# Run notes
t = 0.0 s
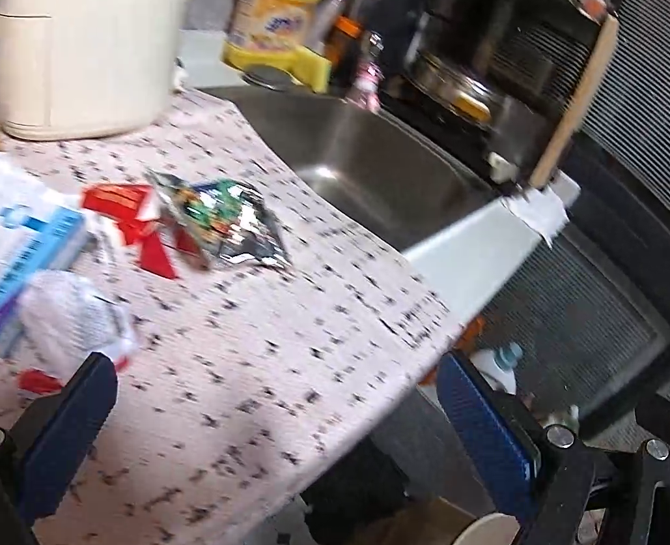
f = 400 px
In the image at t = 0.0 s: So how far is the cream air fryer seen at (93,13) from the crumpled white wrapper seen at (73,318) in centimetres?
26.9 centimeters
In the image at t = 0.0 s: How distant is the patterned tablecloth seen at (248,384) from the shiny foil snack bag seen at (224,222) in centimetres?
12.1 centimeters
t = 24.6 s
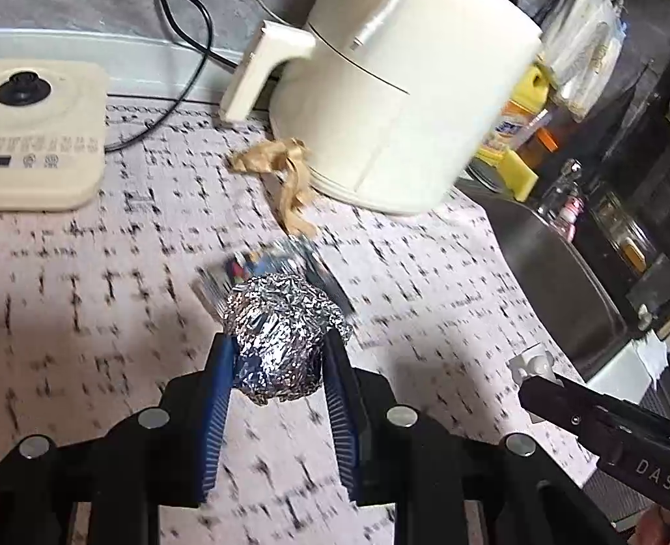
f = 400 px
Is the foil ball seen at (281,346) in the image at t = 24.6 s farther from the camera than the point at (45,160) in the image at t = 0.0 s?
No
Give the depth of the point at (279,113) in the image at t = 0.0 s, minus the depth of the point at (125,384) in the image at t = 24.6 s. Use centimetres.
41.1 centimeters
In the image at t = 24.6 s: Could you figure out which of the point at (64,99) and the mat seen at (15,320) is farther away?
The point at (64,99)
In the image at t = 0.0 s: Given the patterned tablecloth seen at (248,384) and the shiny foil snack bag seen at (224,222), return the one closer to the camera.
The patterned tablecloth
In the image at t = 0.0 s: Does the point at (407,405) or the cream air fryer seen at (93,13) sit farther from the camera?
The point at (407,405)
